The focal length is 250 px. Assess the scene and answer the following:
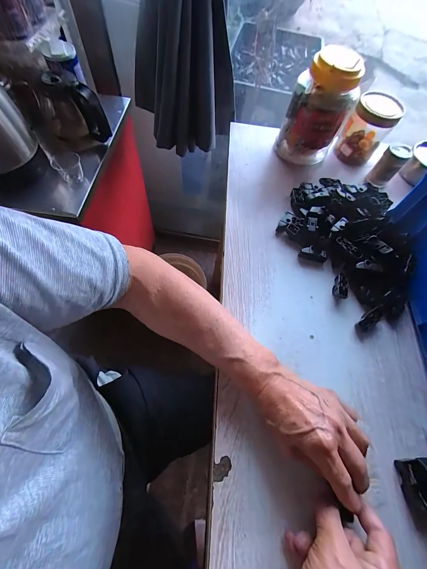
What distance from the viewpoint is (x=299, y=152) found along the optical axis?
51.1cm

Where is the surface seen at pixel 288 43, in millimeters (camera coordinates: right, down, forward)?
(349, -1128, 1147)

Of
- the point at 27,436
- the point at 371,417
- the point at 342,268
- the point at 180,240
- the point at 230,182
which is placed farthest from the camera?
the point at 180,240

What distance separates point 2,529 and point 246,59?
1496mm

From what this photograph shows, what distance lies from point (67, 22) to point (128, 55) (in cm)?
55.7

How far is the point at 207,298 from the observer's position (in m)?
0.319

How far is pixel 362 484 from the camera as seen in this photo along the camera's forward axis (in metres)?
0.251

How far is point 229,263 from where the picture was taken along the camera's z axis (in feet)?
1.368

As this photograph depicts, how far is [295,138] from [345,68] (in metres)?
0.120

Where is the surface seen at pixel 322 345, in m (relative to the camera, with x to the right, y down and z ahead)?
(0.163, 0.090, 0.365)

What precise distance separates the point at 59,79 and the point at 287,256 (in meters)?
0.560

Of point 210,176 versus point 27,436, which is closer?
point 27,436

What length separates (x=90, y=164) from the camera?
0.591 m

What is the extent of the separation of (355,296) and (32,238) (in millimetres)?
428

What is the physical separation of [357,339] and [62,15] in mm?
874

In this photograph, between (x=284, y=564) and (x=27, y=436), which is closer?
(x=27, y=436)

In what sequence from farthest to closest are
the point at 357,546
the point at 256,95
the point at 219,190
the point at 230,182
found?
the point at 219,190
the point at 256,95
the point at 230,182
the point at 357,546

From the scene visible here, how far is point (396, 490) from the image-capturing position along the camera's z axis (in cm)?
29.3

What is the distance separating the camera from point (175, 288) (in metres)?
0.298

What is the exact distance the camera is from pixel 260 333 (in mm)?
366

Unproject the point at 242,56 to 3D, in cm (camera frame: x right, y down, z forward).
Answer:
(12.8, -99.8, 107.6)

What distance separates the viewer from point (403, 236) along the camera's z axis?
416 mm

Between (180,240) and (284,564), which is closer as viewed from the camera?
(284,564)
